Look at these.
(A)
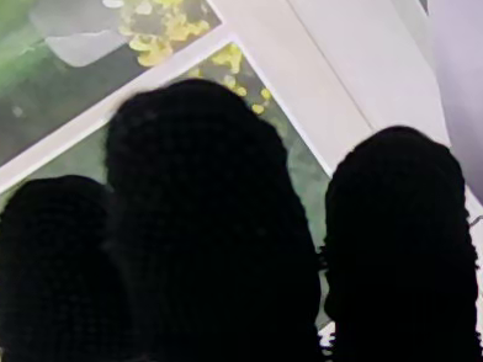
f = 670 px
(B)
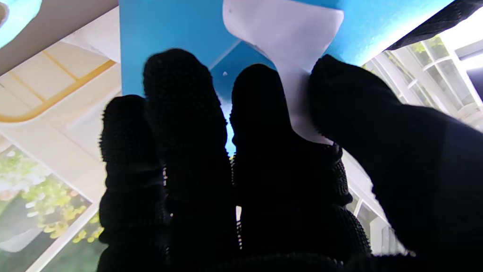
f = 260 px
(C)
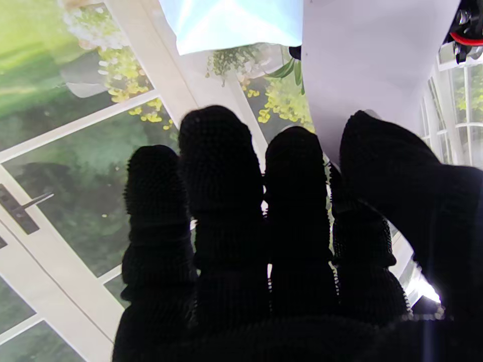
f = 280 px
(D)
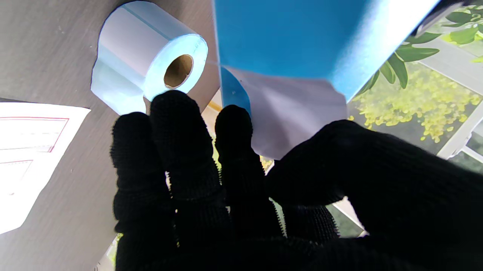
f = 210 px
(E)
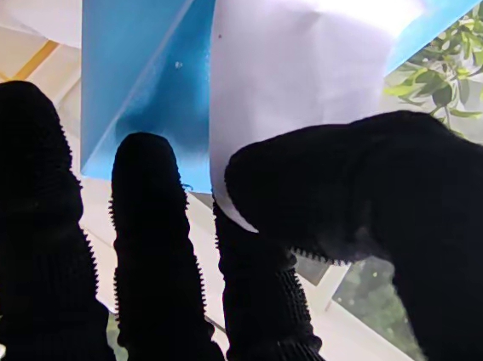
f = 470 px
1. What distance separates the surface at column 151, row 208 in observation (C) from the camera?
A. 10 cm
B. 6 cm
A
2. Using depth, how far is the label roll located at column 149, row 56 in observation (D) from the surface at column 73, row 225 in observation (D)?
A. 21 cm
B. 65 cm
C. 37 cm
C
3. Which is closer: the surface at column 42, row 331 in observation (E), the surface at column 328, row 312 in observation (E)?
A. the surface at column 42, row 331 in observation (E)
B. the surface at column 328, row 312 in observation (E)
A
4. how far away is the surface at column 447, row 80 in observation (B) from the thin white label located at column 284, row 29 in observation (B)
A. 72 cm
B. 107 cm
B
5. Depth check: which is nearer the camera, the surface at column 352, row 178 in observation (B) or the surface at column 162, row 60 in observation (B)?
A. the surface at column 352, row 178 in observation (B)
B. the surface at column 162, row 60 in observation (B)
B
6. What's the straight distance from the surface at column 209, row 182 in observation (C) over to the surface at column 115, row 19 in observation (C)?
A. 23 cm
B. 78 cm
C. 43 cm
C
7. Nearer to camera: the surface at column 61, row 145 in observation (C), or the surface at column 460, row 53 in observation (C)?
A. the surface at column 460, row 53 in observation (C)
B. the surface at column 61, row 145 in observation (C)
A
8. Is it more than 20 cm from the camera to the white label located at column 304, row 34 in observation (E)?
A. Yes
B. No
B
